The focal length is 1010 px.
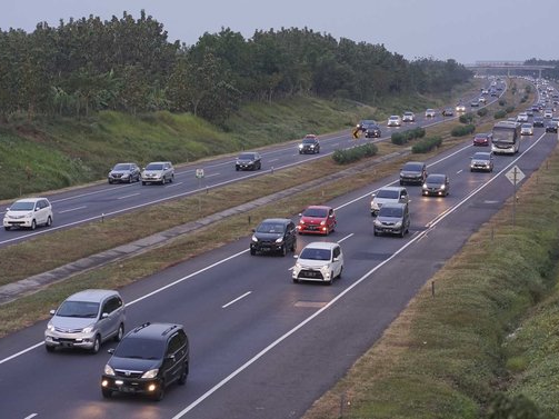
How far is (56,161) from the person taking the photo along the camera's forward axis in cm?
7832

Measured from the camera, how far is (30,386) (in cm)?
2434

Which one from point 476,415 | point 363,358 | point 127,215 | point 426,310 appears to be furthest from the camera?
point 127,215

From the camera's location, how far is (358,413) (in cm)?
2211

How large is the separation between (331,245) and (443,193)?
30.3m

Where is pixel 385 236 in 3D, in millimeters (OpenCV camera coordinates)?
(5482, 1385, 52520)

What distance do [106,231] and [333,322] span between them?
74.5 feet

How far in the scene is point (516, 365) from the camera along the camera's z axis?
27.7 m

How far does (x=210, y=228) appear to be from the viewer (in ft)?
185

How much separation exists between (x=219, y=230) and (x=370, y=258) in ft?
37.7

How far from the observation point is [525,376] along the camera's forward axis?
25.7m

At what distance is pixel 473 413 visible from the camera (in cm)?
2285

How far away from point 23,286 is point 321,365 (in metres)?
17.3

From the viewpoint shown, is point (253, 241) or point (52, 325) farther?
point (253, 241)

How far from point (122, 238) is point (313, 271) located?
1532cm

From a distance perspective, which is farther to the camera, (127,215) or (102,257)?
(127,215)

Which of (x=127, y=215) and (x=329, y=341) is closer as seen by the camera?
(x=329, y=341)

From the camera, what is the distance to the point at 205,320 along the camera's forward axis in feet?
107

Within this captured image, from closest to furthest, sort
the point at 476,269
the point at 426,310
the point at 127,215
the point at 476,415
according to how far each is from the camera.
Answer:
the point at 476,415, the point at 426,310, the point at 476,269, the point at 127,215

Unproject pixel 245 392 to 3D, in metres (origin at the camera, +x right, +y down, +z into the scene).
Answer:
(-0.82, 4.37, 24.16)

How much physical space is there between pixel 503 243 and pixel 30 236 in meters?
23.1

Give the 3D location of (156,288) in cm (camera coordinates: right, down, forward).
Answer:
(-466, 298, 3839)

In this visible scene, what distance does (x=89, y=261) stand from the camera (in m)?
45.9
